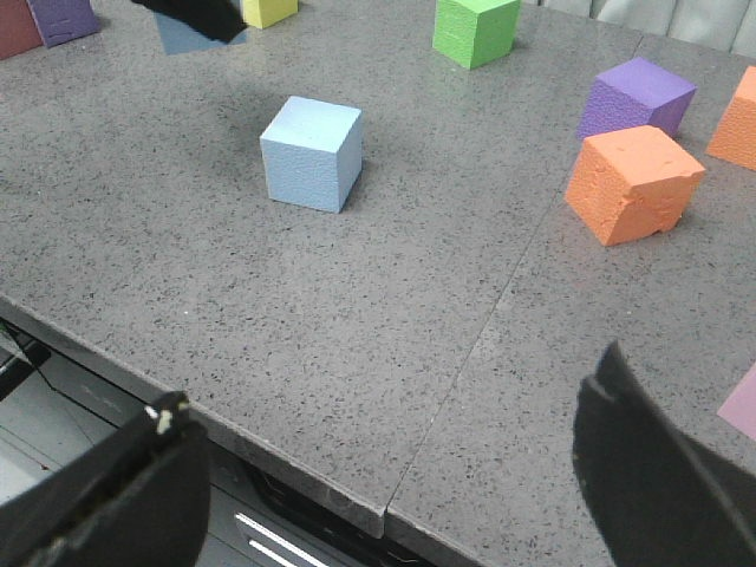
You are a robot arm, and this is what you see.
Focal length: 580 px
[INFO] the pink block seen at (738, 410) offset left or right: 20.4 cm to the right.
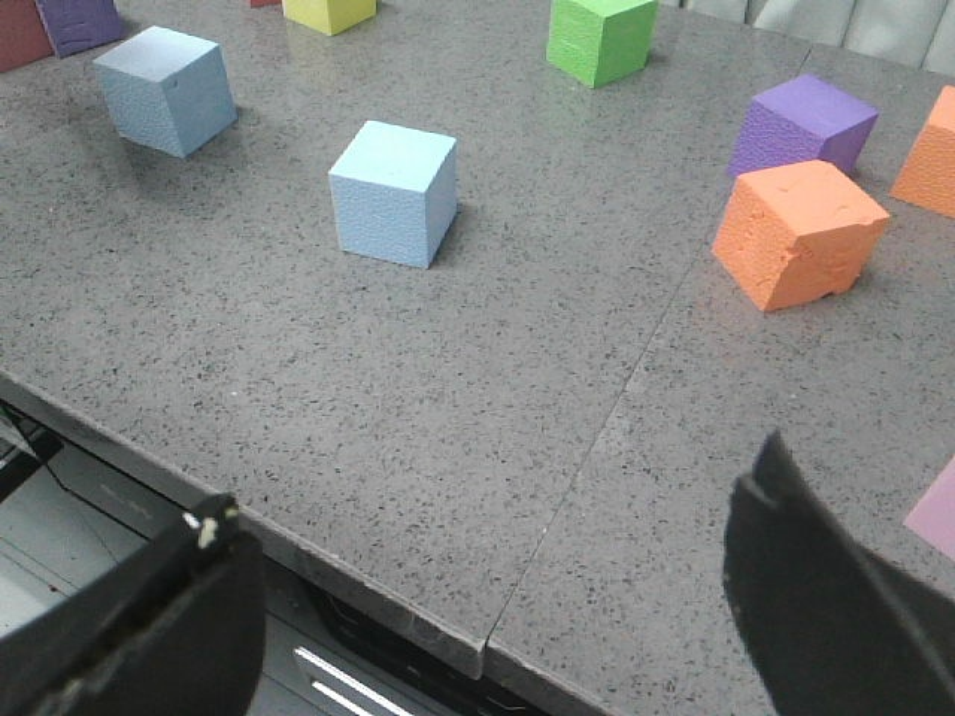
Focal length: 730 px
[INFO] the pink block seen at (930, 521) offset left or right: 20.5 cm to the right.
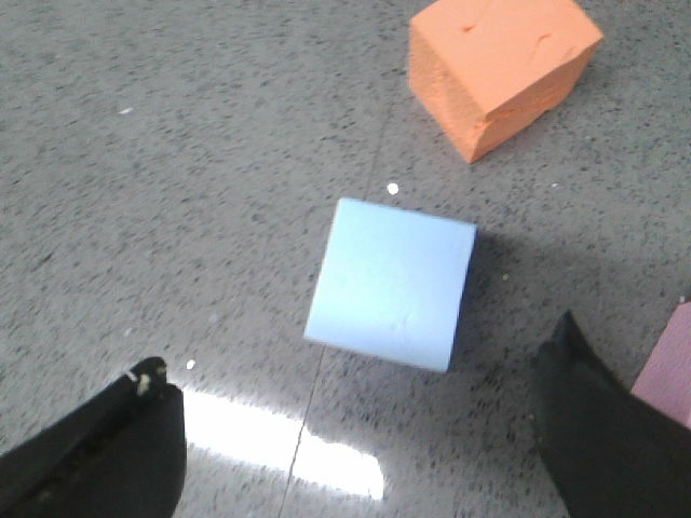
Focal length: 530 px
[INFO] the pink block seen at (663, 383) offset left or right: 13.2 cm to the right.
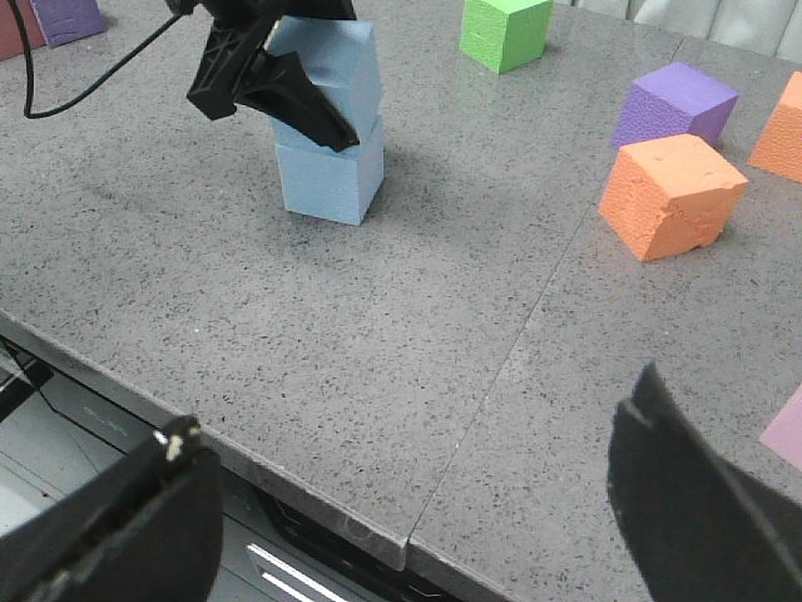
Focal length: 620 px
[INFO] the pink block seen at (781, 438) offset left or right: 20.4 cm to the right.
